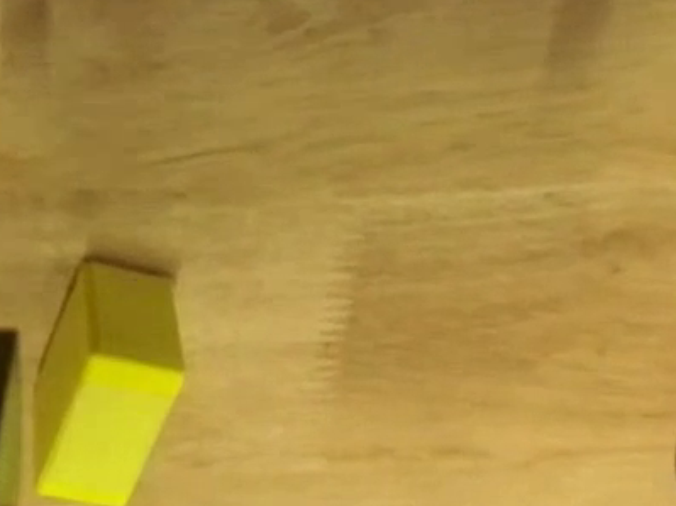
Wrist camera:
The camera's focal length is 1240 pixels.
Prompt: From where this photo was taken, how far away is the surface at (x=94, y=192)?
Response: 225 mm

Prompt: Let me know the depth of the surface at (x=187, y=313).
Response: 247 mm

Prompt: Checking: how far is the surface at (x=565, y=9) from my camera right now?
Response: 223 mm

